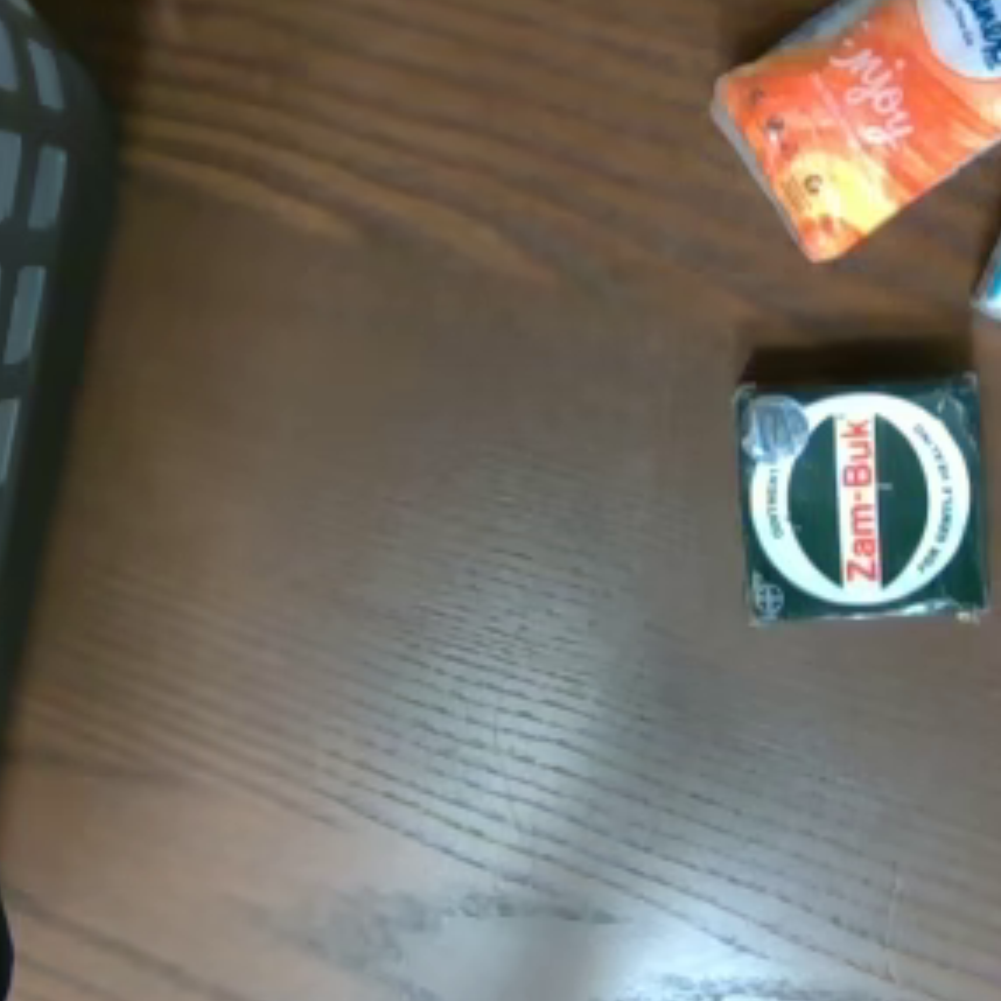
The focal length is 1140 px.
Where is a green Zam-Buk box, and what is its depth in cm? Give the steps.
Location: (862, 456)
Edge pixels: (744, 507), (982, 496)
Apparent size = √((982 − 744)² + (507 − 496)²) = 238 px
Physical size ≈ 6.0 cm
Distance from the camera = focal length × physical size / apparent size = 1140 × 6.0 / 238 = 28.7 cm
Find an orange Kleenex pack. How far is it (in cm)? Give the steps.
Location: (925, 71)
Edge pixels: (836, 3), (949, 172)
Apparent size = √((949 − 836)² + (172 − 3)²) = 203 px
Physical size ≈ 4.9 cm
Distance from the camera = focal length × physical size / apparent size = 1140 × 4.9 / 203 = 27.5 cm
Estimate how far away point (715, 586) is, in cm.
33.0
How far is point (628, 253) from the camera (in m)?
0.320
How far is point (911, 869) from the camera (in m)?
0.332
